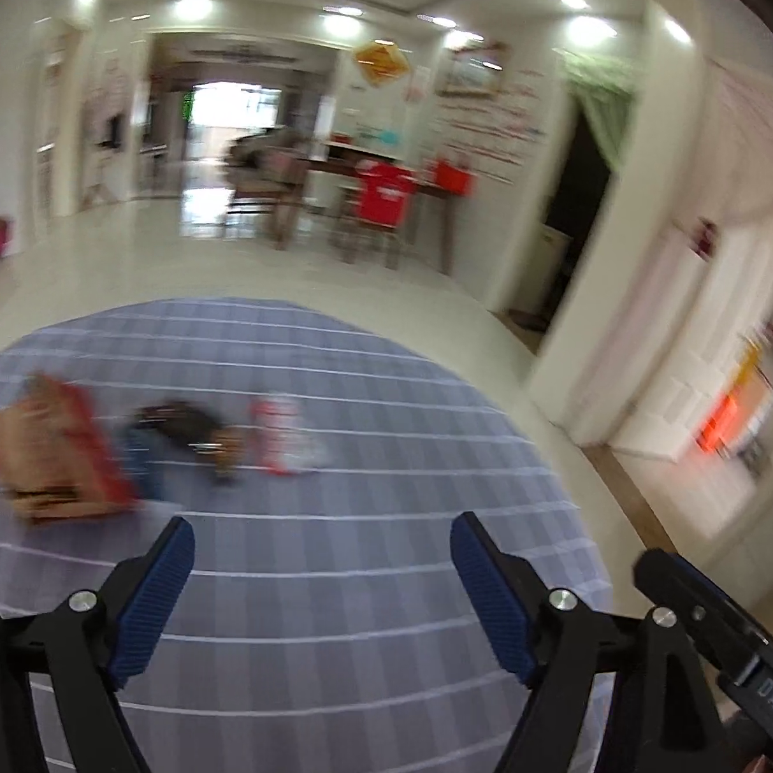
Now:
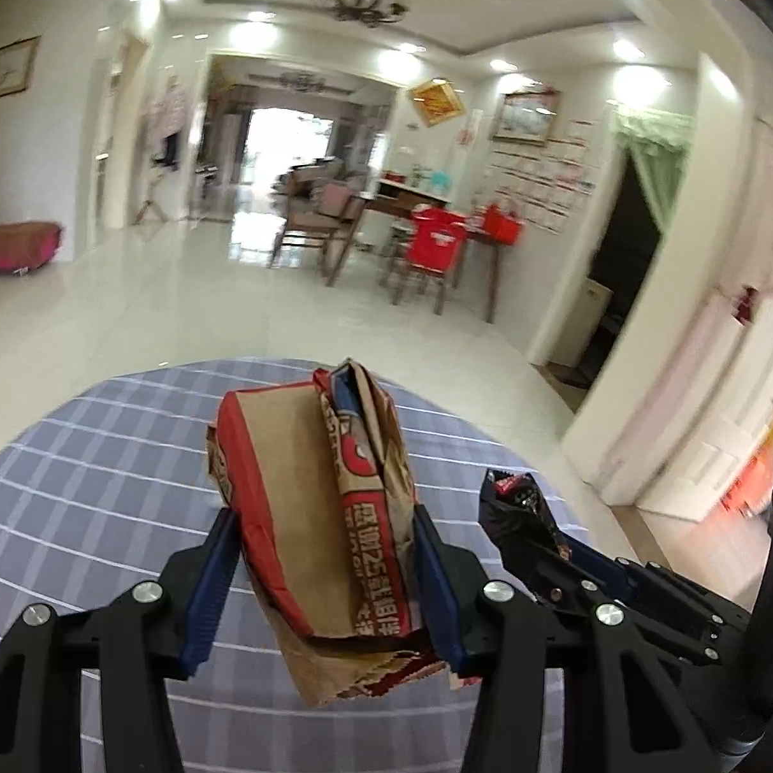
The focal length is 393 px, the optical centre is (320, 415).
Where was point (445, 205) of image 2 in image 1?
[394, 162]
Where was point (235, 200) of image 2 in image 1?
[184, 176]
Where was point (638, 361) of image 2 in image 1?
[598, 300]
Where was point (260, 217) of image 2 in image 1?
[210, 191]
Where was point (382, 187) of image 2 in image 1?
[330, 150]
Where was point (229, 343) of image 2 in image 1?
hidden
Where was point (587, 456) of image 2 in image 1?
[552, 397]
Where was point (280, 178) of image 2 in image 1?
[228, 150]
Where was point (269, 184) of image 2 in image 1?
[218, 157]
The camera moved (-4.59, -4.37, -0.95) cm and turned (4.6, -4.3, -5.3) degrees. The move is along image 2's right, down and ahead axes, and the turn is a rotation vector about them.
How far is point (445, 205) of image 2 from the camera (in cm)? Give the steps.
Match in image 1: (394, 162)
Lens distortion: too large to triangulate
Depth by eye ≈ 363.1 cm
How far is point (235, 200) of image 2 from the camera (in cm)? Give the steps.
Match in image 1: (184, 176)
Lens distortion: too large to triangulate
Depth by eye ≈ 408.3 cm
